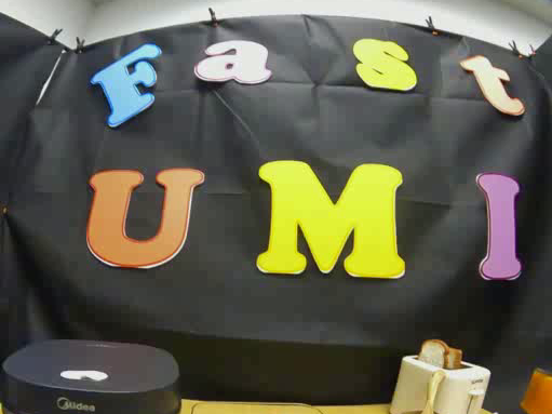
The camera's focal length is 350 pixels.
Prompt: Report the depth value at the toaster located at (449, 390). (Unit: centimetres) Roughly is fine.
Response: 43 cm

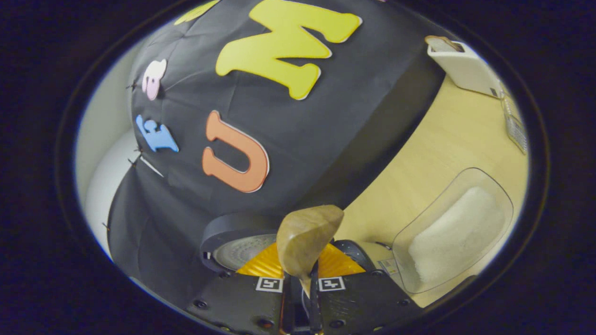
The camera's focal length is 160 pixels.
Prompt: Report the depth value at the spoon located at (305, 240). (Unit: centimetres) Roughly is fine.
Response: 8 cm

